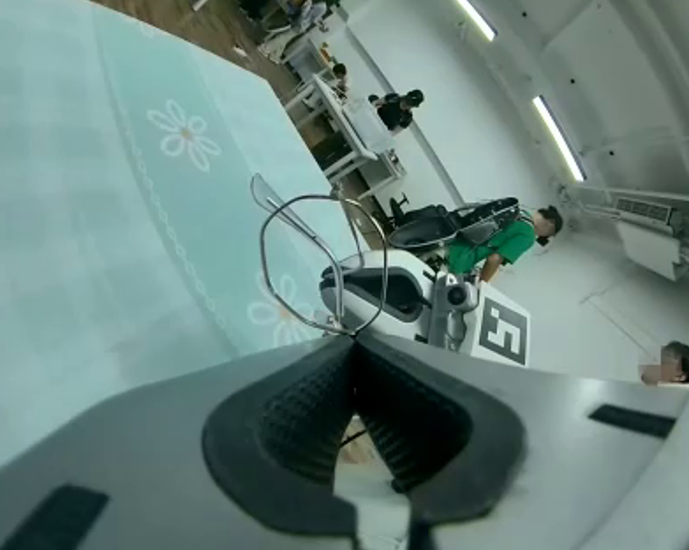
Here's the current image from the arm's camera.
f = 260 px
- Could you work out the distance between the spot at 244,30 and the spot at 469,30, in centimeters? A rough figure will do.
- Roughly 335 cm.
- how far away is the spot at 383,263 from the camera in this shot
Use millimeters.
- 228 mm, roughly.
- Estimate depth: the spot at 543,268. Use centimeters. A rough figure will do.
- Roughly 316 cm from the viewpoint.
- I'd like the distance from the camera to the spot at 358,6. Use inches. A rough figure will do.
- It's roughly 114 in from the lens.
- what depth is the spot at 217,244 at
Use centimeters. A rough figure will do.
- It's 37 cm away.
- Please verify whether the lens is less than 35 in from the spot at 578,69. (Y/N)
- N
